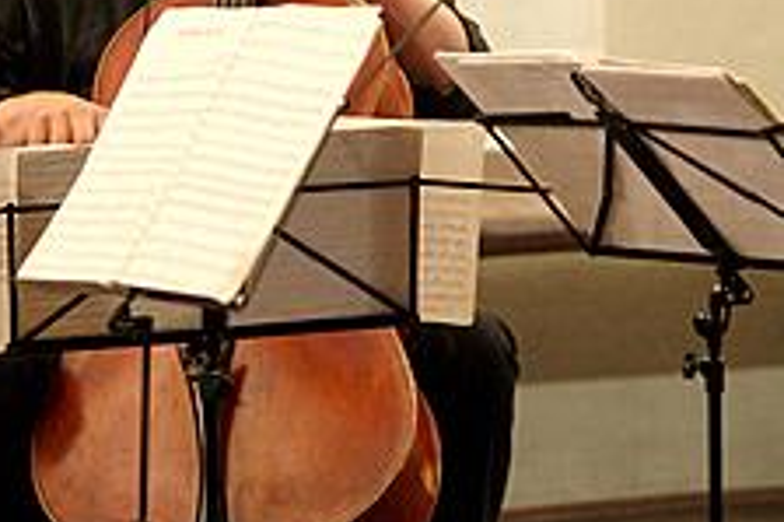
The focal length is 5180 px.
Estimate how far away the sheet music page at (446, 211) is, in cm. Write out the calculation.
Opposite edges: (454, 122), (443, 325)
True size ≈ 22.1 cm
Size in pixels = √((454 − 443)² + (325 − 122)²) = 203 px
Distance = focal length × true size ÷ size in pixels = 5180 × 22.1 ÷ 203 = 563.9 cm
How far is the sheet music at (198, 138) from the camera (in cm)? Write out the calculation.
Opposite edges: (19, 278), (378, 15)
True size ≈ 43.0 cm
Size in pixels = √((378 − 19)² + (278 − 15)²) = 445 px
Distance = focal length × true size ÷ size in pixels = 5180 × 43.0 ÷ 445 = 500.5 cm
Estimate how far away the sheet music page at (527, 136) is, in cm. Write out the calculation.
Opposite edges: (471, 54), (592, 241)
True size ≈ 23.6 cm
Size in pixels = √((592 − 471)² + (241 − 54)²) = 223 px
Distance = focal length × true size ÷ size in pixels = 5180 × 23.6 ÷ 223 = 548.2 cm
